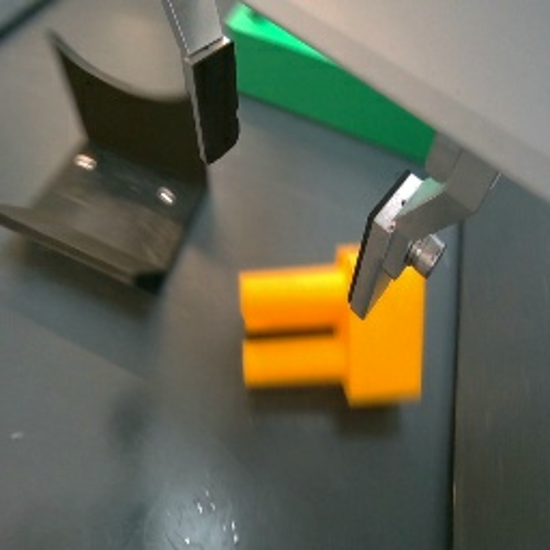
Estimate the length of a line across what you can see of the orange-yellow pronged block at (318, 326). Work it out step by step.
Physical size ≈ 9.8 cm
Edge pixels: (245, 326), (422, 326)
Apparent size = 422 - 245 = 177 px
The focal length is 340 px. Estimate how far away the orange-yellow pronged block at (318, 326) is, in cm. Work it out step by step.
Depth = focal length * physical size / apparent size = 340 * 9.8 / 177 = 18.8 cm
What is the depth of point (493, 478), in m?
0.175
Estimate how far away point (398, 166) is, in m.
0.313
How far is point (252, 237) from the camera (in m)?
0.265
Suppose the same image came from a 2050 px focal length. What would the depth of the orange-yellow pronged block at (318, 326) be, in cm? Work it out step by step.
Depth = focal length * physical size / apparent size = 2050 * 9.8 / 177 = 113.5 cm
